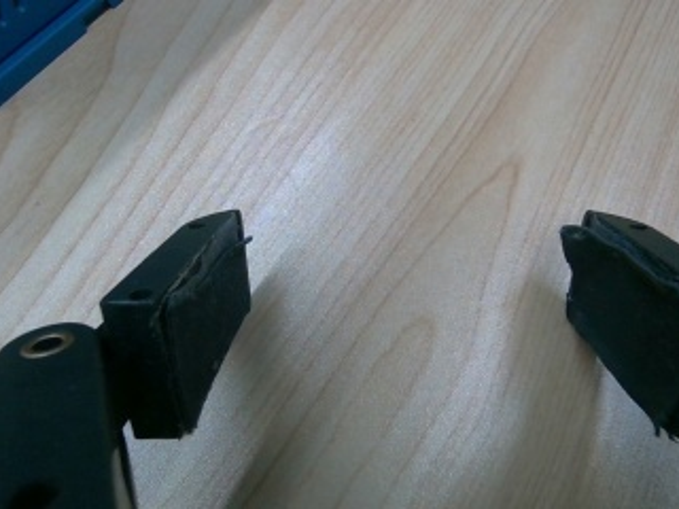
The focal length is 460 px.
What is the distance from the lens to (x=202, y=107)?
13.1 cm

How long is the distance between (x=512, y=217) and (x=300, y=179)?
54mm

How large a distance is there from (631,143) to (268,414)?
113mm

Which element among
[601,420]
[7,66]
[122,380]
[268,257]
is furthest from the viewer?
[7,66]

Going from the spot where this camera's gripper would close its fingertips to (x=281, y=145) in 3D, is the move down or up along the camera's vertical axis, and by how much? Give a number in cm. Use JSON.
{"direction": "up", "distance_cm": 2.4}

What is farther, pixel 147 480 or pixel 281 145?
pixel 281 145

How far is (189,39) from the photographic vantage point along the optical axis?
142mm

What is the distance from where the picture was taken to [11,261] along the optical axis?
0.376 ft

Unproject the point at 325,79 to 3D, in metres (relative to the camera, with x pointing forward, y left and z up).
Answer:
(0.132, 0.004, 0.050)

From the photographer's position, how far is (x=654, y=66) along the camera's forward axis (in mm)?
126

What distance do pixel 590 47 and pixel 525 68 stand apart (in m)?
0.023

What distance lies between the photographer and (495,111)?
0.124m

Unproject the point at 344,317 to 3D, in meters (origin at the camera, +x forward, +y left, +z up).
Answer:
(0.103, -0.001, -0.014)

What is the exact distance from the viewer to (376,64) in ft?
0.438

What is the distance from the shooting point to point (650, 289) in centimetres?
6.7

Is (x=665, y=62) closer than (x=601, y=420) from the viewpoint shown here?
No

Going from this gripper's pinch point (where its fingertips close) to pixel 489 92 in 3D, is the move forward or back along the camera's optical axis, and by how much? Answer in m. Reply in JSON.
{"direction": "forward", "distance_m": 0.020}

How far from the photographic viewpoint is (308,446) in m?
0.092

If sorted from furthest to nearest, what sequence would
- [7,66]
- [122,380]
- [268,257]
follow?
[7,66] → [268,257] → [122,380]

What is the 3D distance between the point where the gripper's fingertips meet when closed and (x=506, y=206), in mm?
29

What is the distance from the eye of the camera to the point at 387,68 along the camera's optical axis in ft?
0.434

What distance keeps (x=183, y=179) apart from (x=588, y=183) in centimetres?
10.3

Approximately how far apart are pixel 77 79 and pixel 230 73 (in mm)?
44

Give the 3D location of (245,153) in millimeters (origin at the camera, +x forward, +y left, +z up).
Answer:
(123, 24, 26)

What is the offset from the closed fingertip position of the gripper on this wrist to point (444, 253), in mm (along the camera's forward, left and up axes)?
(0, -11, -4)
